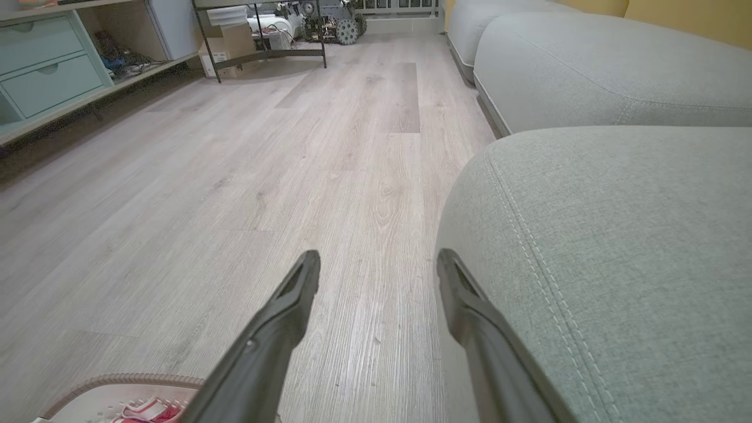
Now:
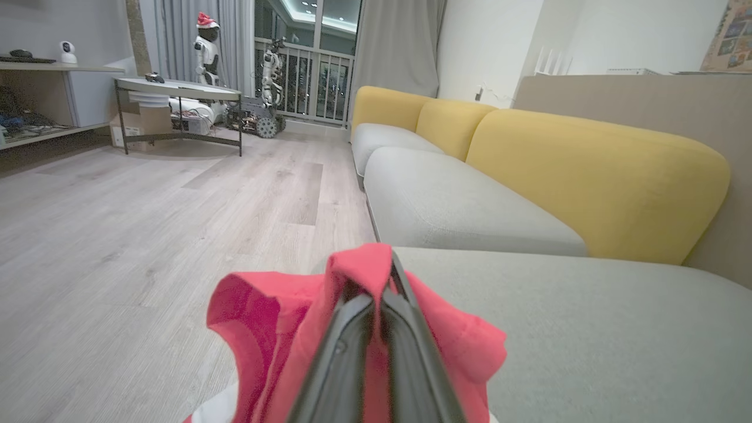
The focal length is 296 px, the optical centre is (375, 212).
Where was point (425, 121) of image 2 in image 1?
out of view
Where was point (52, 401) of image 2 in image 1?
[188, 329]
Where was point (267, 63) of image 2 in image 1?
out of view
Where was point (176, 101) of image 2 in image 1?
[254, 20]
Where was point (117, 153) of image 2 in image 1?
[211, 83]
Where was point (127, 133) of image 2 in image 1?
[215, 60]
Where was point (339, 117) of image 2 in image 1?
[427, 3]
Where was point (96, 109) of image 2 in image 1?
[182, 38]
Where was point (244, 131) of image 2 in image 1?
[325, 41]
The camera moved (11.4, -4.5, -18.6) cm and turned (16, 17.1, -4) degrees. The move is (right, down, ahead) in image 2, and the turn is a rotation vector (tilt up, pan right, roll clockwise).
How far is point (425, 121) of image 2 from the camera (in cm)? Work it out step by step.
In image 1: out of view, so can't triangulate
Estimated depth ~ 268.2 cm
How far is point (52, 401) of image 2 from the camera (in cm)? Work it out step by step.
In image 1: (188, 329)
Lens distortion: too large to triangulate
Estimated depth ~ 53.6 cm
